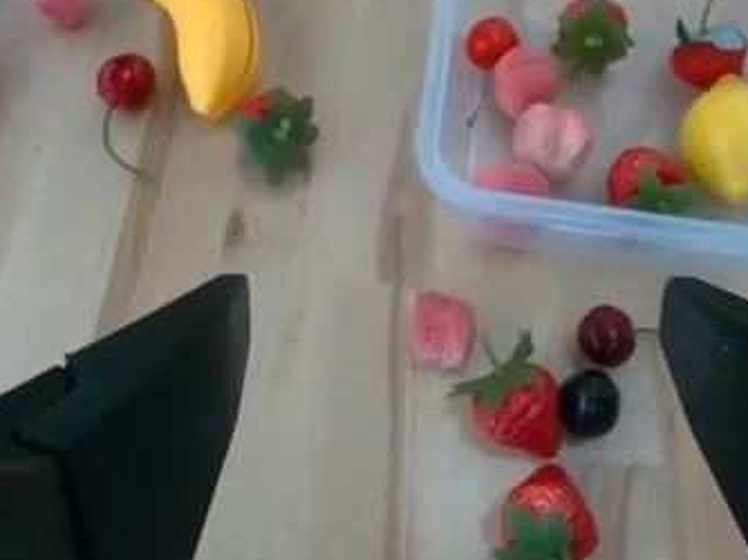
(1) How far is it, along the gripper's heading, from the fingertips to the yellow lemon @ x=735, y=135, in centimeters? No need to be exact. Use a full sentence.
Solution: Along where the gripper points, the separation between its tips and the yellow lemon @ x=735, y=135 is 18 cm.
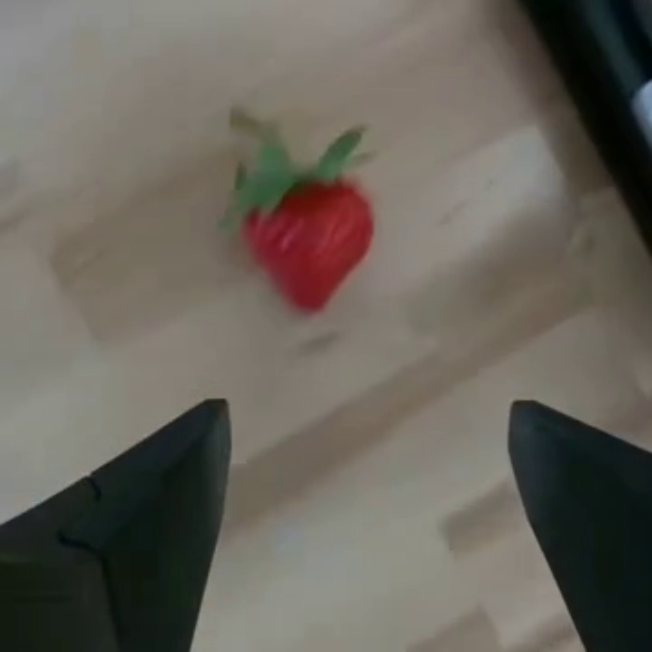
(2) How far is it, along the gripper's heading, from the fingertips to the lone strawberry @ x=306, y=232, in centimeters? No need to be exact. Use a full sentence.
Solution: Along where the gripper points, the separation between its tips and the lone strawberry @ x=306, y=232 is 4 cm.
